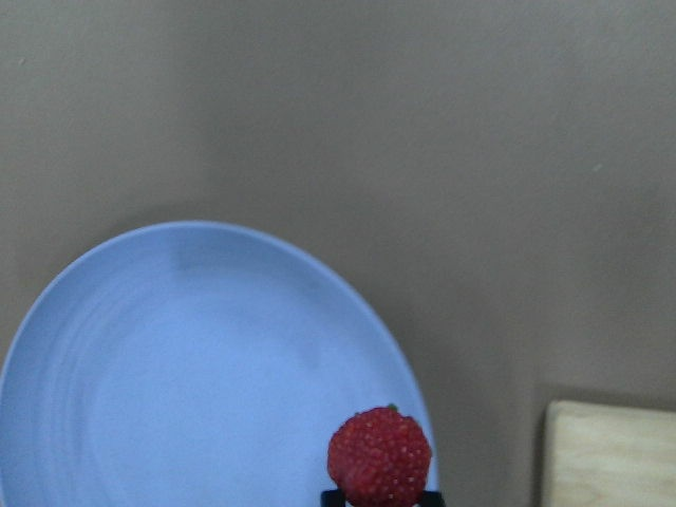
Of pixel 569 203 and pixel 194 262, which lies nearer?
pixel 569 203

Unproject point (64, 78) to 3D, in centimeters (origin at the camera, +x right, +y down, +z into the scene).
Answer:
(-15.8, -10.0, 28.1)

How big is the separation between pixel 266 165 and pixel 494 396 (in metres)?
0.159

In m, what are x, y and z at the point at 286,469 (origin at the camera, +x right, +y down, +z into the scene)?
(-0.026, 0.110, 0.246)

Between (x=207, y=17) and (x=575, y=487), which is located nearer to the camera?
(x=575, y=487)

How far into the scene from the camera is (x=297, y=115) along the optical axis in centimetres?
25.0

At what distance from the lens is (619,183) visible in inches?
8.56

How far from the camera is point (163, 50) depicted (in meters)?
0.267

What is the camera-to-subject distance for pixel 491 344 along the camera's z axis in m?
0.228

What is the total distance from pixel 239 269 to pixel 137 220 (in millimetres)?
70

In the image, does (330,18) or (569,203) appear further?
(330,18)

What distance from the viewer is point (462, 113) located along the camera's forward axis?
0.762ft

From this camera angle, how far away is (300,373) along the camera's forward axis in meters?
0.245

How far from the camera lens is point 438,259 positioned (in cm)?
23.4

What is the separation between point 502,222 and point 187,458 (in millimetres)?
201

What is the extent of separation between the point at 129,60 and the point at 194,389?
0.184 metres

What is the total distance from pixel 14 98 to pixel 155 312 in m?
0.157

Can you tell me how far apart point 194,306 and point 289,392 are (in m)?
0.067

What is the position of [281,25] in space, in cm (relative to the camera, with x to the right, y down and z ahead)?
(-3.0, -11.7, 25.3)

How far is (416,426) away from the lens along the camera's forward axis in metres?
0.159

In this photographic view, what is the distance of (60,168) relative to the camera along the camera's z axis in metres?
0.281
